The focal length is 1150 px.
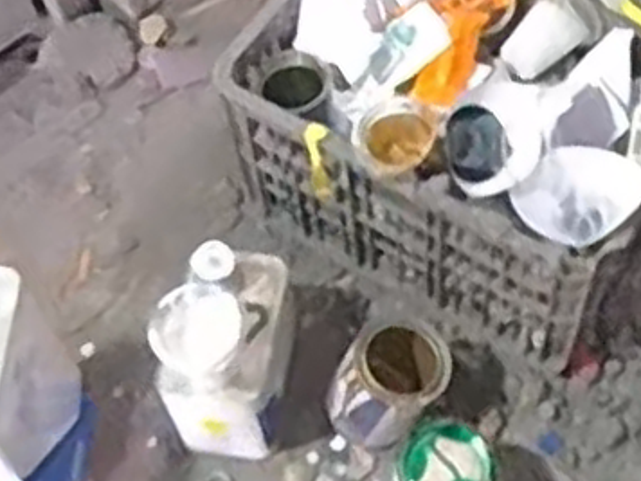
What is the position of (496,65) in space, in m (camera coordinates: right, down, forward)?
(0.194, -0.193, 1.259)

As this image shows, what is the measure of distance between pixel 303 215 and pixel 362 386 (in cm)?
26.6

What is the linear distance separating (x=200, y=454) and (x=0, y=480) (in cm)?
25.6

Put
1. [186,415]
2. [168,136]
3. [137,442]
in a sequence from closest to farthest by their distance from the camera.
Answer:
[186,415] → [137,442] → [168,136]

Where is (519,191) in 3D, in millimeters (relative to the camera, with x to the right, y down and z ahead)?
(205, -50, 1173)

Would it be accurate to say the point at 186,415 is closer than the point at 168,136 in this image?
Yes

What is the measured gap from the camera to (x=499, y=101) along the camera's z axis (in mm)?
1214

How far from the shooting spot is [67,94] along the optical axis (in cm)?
162.3

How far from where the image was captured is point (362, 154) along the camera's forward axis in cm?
124.8

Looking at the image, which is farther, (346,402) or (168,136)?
(168,136)

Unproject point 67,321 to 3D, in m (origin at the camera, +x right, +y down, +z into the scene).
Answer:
(-0.300, 0.097, 1.472)

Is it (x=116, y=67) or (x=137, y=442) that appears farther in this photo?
(x=116, y=67)

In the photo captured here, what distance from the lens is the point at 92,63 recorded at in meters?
1.62

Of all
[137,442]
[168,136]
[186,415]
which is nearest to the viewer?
[186,415]

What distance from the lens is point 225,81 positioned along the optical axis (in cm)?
132.2

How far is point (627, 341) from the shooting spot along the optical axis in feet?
4.61

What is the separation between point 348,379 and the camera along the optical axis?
1272 millimetres

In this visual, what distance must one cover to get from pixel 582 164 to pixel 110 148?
65.3 centimetres

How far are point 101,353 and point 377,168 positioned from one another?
0.43 meters

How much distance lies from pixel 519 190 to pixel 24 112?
75.1 cm

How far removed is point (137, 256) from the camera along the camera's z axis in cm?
150.7

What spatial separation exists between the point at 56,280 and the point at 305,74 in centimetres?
40.9

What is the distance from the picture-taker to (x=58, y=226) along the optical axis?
1.52 meters
